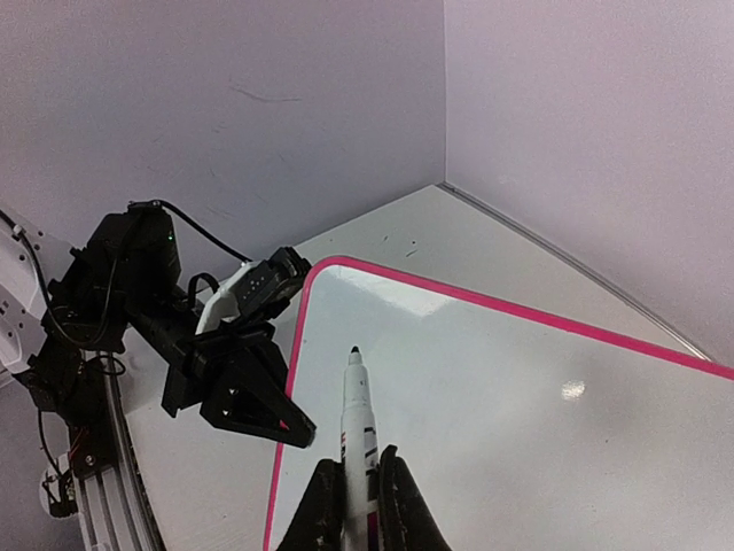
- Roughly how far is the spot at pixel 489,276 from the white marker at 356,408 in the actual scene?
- 534 millimetres
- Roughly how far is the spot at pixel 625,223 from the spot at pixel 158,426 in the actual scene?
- 728 millimetres
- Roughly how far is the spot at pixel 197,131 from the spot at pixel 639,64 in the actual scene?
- 623 millimetres
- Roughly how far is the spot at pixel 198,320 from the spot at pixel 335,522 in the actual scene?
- 225 millimetres
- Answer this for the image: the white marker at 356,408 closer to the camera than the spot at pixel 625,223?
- yep
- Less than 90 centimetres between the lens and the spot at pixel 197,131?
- yep
